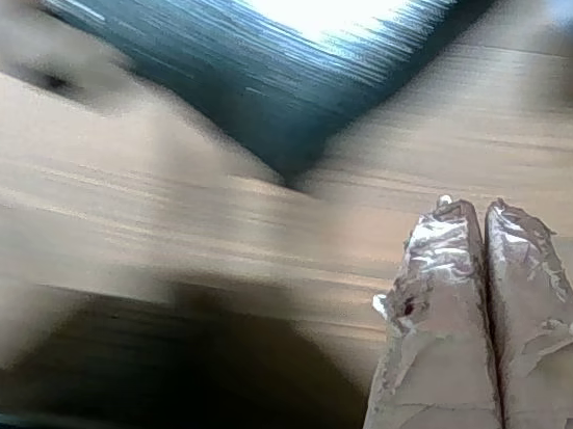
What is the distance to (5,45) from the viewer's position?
54.7 centimetres

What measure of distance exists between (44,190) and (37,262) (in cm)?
7.2

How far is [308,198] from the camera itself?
530 millimetres

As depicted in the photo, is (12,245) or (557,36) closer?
(557,36)

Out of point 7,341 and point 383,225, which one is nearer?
point 383,225

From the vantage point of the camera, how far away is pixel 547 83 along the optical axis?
44.4cm

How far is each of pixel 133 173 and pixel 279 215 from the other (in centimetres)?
11.8

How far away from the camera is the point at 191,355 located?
0.611 metres

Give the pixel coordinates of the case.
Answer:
(223,44)

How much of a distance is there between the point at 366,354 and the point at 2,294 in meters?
0.331

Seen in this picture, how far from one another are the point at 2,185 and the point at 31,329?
143mm

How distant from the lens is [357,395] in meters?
0.599

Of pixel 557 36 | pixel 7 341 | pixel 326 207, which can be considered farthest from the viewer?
pixel 7 341

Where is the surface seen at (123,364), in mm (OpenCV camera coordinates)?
(-126, 120, 560)

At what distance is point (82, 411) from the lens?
0.500 m

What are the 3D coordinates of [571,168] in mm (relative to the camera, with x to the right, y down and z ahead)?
(206, -34, 463)

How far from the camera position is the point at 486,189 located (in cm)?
48.6

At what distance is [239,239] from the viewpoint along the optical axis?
1.851ft
